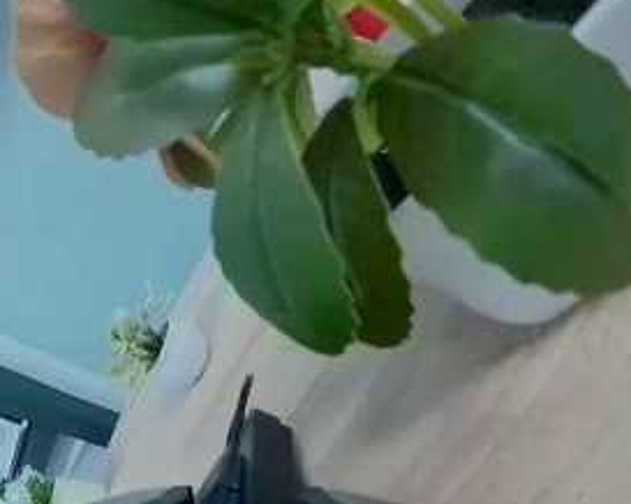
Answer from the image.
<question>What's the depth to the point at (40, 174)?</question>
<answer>Roughly 65.3 cm from the viewpoint.</answer>
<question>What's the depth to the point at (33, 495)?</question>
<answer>Roughly 26.8 cm from the viewpoint.</answer>
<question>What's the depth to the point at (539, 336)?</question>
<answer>Roughly 9.7 cm from the viewpoint.</answer>
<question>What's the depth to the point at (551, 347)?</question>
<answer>Roughly 9.2 cm from the viewpoint.</answer>
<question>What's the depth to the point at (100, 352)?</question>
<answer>Roughly 77.9 cm from the viewpoint.</answer>
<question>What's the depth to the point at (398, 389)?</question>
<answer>Roughly 12.5 cm from the viewpoint.</answer>
